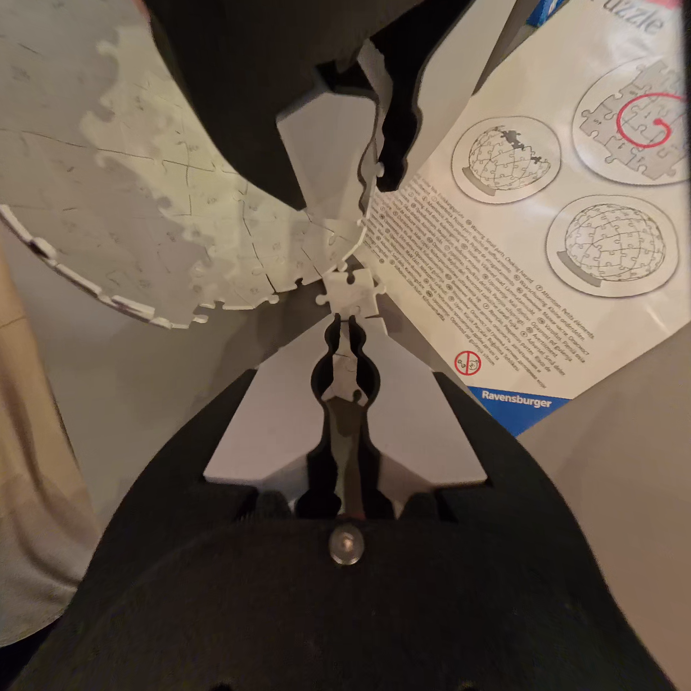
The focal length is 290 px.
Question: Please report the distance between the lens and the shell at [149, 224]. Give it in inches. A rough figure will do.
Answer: about 5 in

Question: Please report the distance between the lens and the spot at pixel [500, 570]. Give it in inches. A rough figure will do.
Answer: about 2 in

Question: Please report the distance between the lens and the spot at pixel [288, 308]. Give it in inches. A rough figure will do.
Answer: about 7 in

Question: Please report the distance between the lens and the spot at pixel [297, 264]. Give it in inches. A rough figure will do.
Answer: about 7 in

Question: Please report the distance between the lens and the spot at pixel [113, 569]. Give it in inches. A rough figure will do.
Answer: about 2 in

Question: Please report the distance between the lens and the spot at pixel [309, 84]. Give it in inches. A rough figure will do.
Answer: about 2 in

